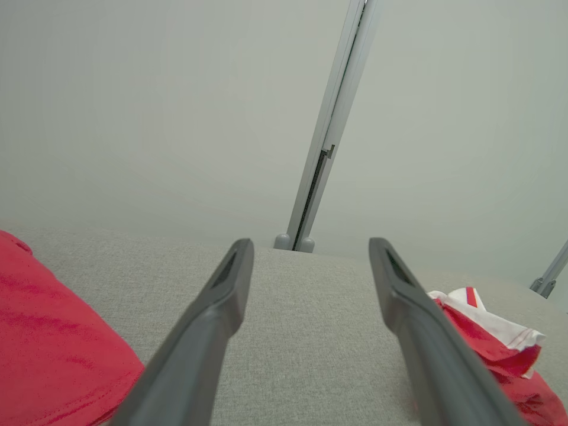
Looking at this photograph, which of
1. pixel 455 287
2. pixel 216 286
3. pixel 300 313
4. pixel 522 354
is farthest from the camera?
pixel 455 287

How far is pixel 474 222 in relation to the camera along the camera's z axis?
0.860 meters

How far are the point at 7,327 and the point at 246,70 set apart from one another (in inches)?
22.67

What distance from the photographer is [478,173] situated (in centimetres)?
79.0

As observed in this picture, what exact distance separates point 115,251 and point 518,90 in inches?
37.59

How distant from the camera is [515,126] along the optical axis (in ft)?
2.434

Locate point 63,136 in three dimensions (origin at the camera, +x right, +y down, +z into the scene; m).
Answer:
(-0.451, -0.156, 0.642)

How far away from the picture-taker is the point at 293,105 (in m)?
0.668

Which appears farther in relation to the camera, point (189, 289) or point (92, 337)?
point (189, 289)

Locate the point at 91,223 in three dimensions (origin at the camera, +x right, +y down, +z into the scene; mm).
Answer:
(-451, 25, 728)

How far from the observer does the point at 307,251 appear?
828 mm

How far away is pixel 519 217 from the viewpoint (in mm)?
874

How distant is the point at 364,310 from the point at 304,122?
47.8cm

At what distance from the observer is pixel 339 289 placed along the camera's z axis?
1.247 feet

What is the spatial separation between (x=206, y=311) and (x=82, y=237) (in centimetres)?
39.5

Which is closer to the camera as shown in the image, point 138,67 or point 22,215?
point 138,67

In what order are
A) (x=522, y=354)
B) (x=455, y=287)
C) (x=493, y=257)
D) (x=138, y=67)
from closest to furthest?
1. (x=522, y=354)
2. (x=455, y=287)
3. (x=138, y=67)
4. (x=493, y=257)

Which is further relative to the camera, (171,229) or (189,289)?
(171,229)

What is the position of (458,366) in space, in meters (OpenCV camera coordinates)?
(0.036, 0.032, 0.055)

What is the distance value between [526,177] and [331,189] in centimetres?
62.4

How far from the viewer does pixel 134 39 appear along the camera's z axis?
586 mm

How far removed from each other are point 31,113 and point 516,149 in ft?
3.865

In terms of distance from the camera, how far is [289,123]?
2.242 feet
